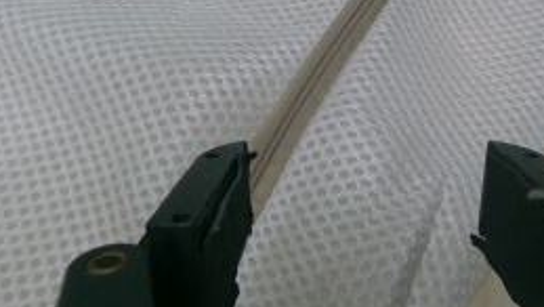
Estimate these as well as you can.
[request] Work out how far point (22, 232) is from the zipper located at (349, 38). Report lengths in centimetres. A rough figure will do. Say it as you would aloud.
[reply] Twelve centimetres
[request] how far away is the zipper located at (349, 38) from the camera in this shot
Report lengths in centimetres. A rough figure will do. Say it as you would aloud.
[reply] Sixteen centimetres
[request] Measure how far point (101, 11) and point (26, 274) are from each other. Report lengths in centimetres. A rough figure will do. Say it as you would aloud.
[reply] Nine centimetres
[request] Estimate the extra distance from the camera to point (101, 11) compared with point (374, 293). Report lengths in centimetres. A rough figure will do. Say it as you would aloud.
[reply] Six centimetres
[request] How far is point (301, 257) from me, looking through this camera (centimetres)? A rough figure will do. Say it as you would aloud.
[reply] Twelve centimetres
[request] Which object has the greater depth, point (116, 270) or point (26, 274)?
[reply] Point (26, 274)
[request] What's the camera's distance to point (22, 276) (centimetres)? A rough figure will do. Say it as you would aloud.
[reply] Twelve centimetres
